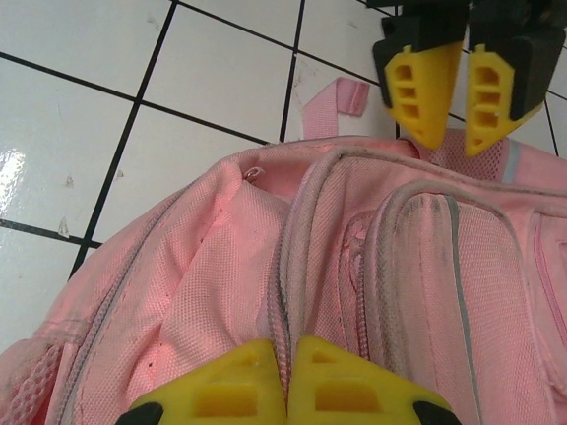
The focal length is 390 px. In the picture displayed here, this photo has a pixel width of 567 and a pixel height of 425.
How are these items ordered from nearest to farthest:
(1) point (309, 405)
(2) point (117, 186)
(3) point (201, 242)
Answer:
(1) point (309, 405)
(3) point (201, 242)
(2) point (117, 186)

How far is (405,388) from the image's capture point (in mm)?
67

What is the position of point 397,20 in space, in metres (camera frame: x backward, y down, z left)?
(-0.187, -0.092, -0.054)

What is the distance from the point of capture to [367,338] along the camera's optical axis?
0.13 meters

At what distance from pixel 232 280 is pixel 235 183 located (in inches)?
1.63

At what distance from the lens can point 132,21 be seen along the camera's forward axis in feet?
0.89

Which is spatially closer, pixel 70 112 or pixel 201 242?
pixel 201 242

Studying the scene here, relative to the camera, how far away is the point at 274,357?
7.9cm

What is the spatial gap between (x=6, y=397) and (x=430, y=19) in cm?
22.7

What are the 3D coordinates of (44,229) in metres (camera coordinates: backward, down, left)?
(-0.199, 0.009, 0.125)

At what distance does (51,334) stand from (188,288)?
0.176ft

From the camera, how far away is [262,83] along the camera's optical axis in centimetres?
29.4

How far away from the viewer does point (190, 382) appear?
7.0 centimetres

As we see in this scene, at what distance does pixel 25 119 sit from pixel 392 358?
22.7 cm

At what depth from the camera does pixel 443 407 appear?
6.1 cm

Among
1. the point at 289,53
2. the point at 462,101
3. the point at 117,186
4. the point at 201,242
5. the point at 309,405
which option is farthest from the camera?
the point at 462,101

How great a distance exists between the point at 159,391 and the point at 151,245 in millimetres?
78

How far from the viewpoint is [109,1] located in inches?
10.60

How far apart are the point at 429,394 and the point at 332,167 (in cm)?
9.6

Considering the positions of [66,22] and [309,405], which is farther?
[66,22]

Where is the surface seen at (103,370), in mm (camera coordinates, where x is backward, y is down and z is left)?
(-118, 49, 56)

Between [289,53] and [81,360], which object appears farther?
[289,53]

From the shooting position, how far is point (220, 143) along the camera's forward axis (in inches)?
10.22
